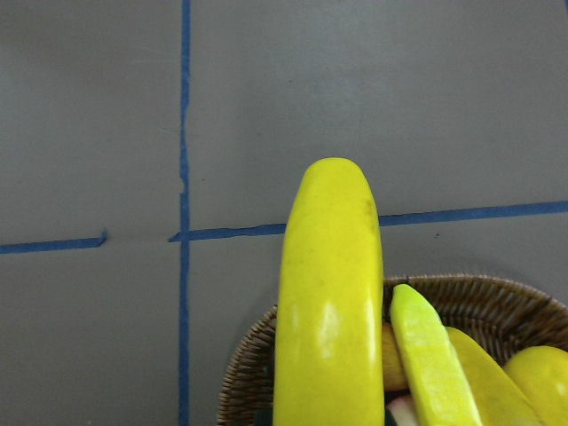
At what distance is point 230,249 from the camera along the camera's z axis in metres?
0.401

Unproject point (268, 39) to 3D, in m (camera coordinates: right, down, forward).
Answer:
(-0.018, -0.186, 0.443)

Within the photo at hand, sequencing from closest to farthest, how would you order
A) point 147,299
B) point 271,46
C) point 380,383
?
1. point 380,383
2. point 147,299
3. point 271,46

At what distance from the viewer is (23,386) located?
0.405m

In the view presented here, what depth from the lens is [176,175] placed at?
42.6cm

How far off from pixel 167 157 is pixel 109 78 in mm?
124

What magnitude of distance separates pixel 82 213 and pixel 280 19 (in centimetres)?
29.6

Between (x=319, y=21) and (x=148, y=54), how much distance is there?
0.193 m

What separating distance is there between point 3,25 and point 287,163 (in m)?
0.406

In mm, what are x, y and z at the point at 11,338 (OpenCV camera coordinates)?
(-279, 130, 417)

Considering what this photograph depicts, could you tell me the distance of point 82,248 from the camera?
426mm

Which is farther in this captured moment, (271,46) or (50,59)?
(50,59)

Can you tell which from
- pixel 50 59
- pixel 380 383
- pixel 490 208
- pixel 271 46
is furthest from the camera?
pixel 50 59

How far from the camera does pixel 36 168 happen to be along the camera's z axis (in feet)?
1.488

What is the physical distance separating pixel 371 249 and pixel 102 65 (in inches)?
17.01

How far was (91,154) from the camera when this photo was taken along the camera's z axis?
44.6 cm

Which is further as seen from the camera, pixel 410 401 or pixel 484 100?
pixel 484 100

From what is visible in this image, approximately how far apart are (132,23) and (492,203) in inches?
17.06

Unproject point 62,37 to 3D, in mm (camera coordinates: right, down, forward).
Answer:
(-264, -207, 486)

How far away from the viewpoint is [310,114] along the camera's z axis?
1.370 feet

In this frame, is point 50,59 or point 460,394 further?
point 50,59

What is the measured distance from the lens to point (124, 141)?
444 mm

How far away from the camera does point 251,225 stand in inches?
15.85
